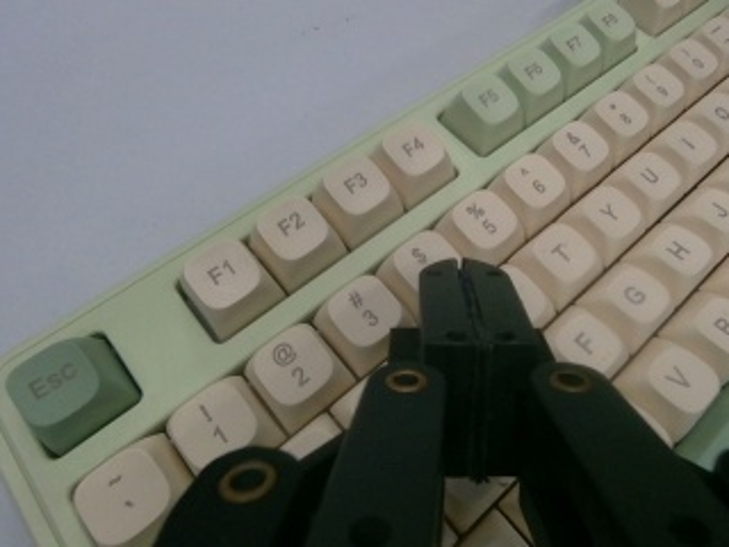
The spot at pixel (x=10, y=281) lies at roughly 6.4 in from the camera.
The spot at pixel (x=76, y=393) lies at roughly 4.0 in from the camera.
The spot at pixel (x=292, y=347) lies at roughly 4.2 in from the camera.
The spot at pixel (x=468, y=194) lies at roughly 5.2 in from the camera.
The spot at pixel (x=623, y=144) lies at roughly 5.3 in from the camera.
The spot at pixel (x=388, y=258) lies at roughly 4.6 in from the camera.
